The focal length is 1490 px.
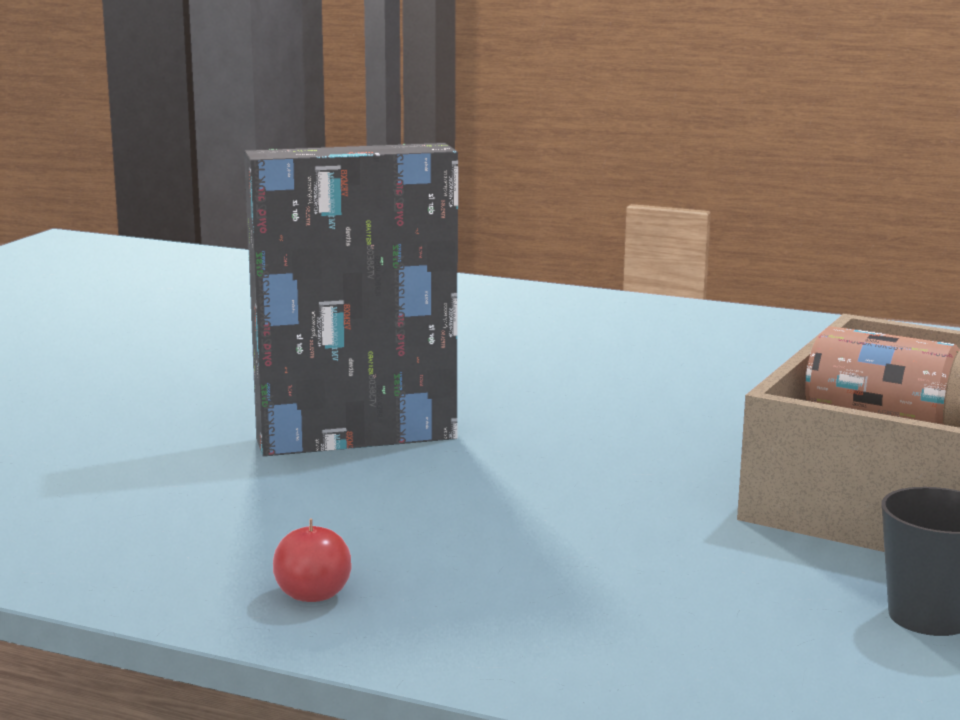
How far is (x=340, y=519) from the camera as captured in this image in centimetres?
134.2

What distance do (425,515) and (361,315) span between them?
0.23 meters

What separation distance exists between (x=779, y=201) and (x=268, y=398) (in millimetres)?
3003

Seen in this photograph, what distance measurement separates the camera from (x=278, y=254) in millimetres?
1428

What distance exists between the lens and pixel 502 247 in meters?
4.52

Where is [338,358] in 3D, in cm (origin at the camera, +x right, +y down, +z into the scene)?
(-14.0, -0.1, 147.5)

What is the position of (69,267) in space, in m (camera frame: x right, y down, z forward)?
(-0.607, -0.137, 2.198)

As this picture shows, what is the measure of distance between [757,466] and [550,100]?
3135mm

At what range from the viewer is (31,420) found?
1580 mm

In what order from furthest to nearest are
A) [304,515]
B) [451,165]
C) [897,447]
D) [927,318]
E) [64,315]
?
[927,318] > [64,315] > [451,165] > [304,515] > [897,447]

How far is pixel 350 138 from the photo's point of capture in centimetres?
455.5

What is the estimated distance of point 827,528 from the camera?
1306 mm

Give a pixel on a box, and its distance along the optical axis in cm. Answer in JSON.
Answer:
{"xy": [353, 295], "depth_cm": 146.0}

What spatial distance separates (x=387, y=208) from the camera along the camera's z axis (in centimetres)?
144.3

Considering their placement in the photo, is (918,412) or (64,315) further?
(64,315)

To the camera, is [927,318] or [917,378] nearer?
[917,378]

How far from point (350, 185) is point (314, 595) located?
17.21 inches

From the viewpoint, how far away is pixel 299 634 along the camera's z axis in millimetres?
1138
